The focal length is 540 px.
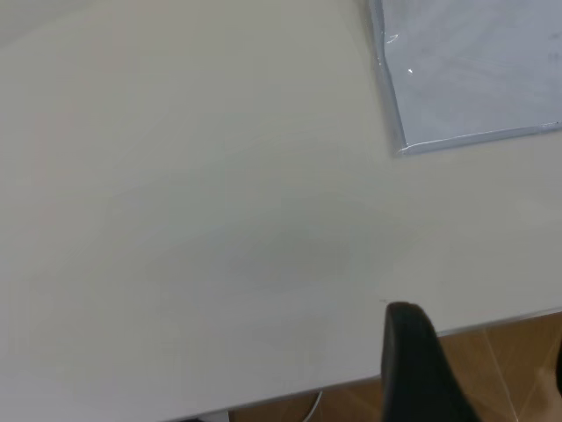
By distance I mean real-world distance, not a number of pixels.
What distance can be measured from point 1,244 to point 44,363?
0.13 m

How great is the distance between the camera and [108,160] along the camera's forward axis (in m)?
0.56

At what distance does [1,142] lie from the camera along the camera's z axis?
0.57 meters

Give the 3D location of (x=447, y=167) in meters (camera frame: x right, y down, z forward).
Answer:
(0.158, -0.049, 0.531)

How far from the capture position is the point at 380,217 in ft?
1.68

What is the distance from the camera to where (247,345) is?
1.538 feet

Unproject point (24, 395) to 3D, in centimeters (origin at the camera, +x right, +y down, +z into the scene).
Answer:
(-22.3, 15.1, 46.2)

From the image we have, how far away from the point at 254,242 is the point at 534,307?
0.25m

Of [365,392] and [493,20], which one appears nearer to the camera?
[493,20]

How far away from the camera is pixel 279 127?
562 millimetres

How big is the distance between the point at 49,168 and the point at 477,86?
0.45 m

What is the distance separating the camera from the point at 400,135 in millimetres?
549

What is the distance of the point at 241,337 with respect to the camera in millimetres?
472

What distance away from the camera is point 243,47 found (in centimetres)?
60.8

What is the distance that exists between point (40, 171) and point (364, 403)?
38.40 inches

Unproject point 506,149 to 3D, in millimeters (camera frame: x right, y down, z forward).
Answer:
(216, -67, 535)

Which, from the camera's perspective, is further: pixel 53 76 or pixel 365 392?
pixel 365 392

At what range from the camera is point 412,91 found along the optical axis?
56.9 cm

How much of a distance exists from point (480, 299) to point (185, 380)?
0.27 metres

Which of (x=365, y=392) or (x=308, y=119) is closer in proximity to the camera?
(x=308, y=119)

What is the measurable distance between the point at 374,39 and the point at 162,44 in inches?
9.43
